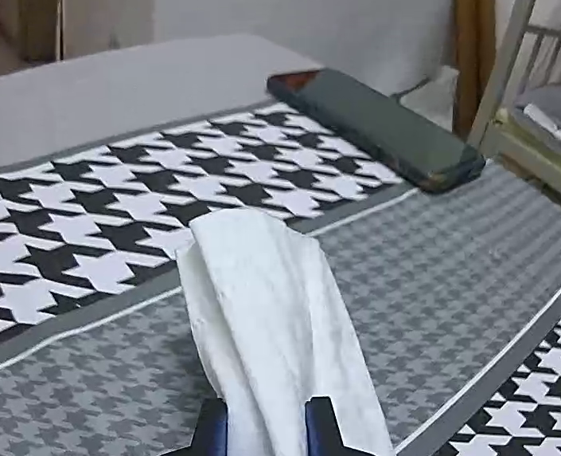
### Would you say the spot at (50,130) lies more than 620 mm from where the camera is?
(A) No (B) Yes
A

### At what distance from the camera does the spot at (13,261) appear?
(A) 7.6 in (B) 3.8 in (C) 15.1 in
A

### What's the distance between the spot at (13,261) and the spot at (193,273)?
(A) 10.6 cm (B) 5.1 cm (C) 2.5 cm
A

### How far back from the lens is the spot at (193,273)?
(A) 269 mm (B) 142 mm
B

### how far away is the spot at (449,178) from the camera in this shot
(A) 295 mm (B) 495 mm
A

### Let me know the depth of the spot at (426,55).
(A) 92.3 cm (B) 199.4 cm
B

